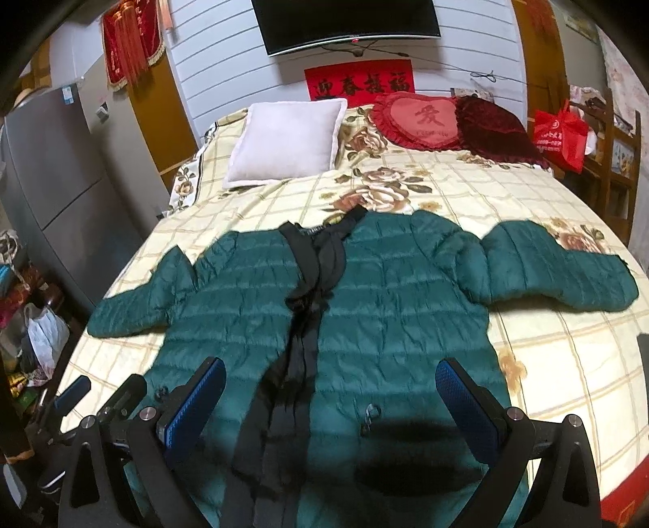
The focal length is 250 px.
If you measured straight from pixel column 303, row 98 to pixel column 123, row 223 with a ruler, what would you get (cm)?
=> Around 122.5 centimeters.
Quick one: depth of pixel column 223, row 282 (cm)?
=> About 39.1 centimeters from the camera.
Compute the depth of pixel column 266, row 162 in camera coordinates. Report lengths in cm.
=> Close to 75.9 centimeters.
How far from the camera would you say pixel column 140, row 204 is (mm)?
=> Its depth is about 1328 millimeters.
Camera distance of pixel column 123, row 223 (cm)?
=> Around 109.8 centimeters.
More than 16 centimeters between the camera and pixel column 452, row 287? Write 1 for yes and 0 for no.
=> 1
